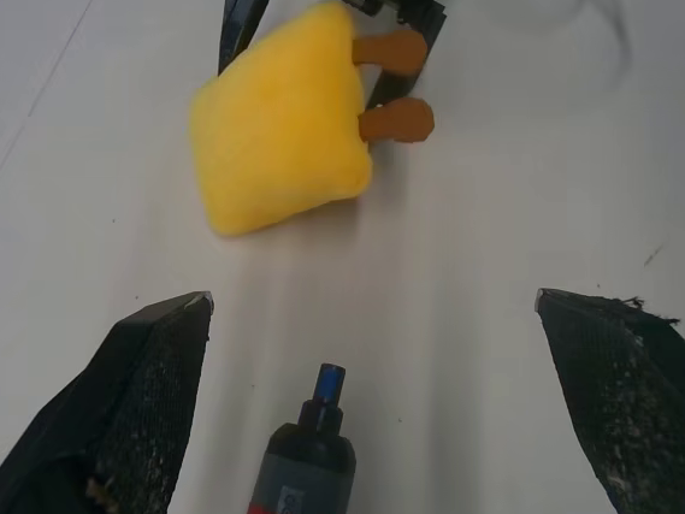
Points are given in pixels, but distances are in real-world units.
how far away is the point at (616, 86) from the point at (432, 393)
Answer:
17.6 cm
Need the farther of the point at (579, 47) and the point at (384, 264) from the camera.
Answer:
the point at (579, 47)
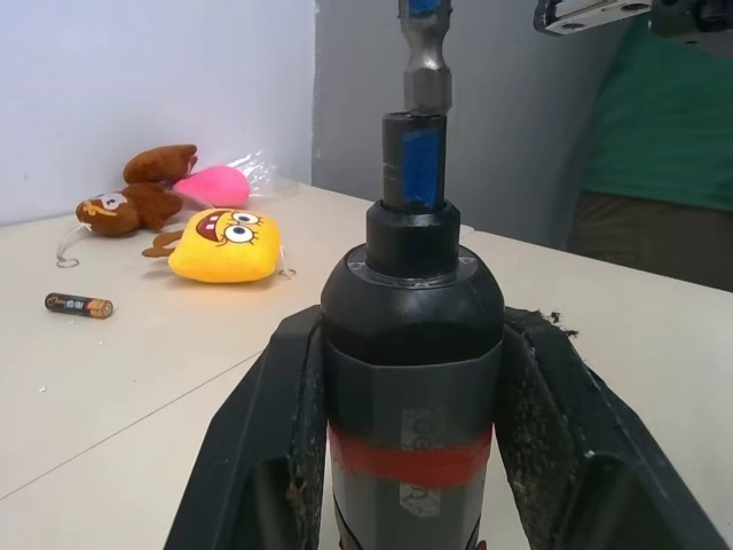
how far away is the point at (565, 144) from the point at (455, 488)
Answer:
84.1 cm
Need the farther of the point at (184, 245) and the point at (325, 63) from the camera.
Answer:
the point at (325, 63)
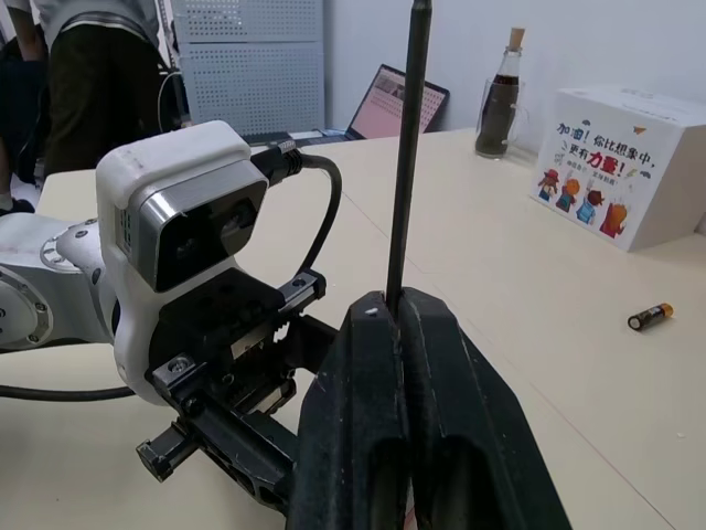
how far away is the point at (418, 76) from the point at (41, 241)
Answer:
20.4 cm
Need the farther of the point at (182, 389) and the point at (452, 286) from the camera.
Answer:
the point at (452, 286)
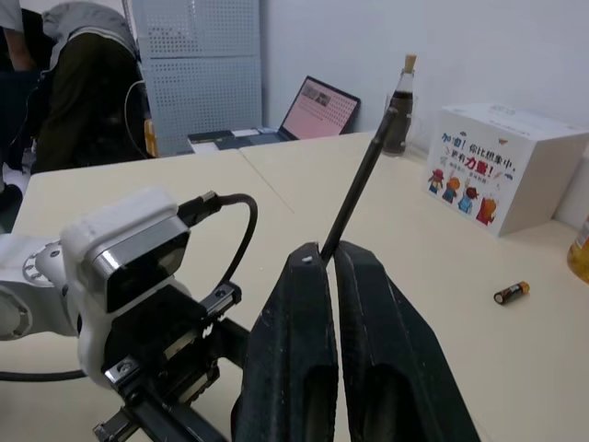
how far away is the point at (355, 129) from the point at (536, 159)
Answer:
60.4 cm
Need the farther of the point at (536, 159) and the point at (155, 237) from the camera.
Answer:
the point at (536, 159)
